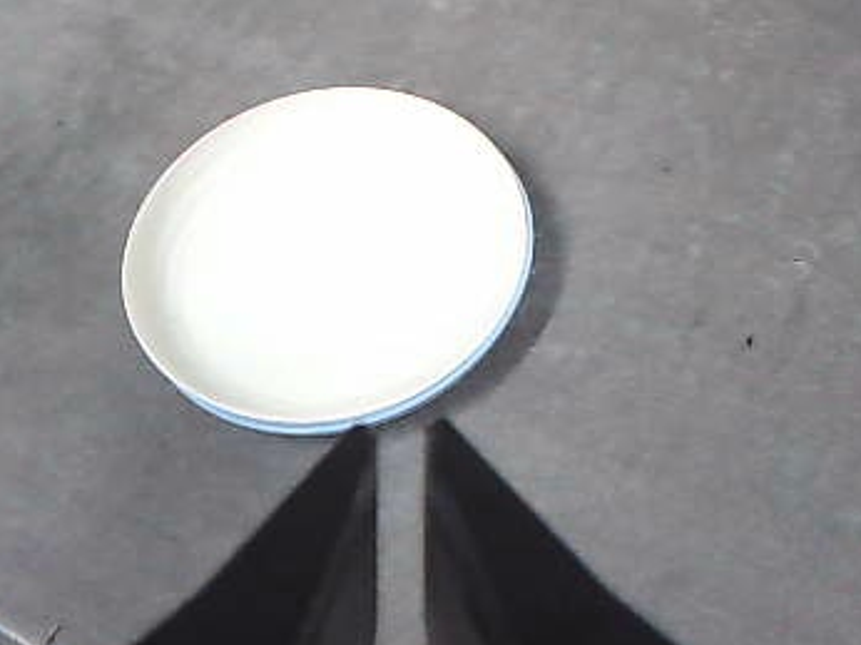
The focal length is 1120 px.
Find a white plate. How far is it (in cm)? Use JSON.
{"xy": [329, 257], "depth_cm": 57.0}
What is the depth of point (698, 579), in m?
0.440
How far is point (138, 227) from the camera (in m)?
0.591
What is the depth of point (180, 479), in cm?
52.3
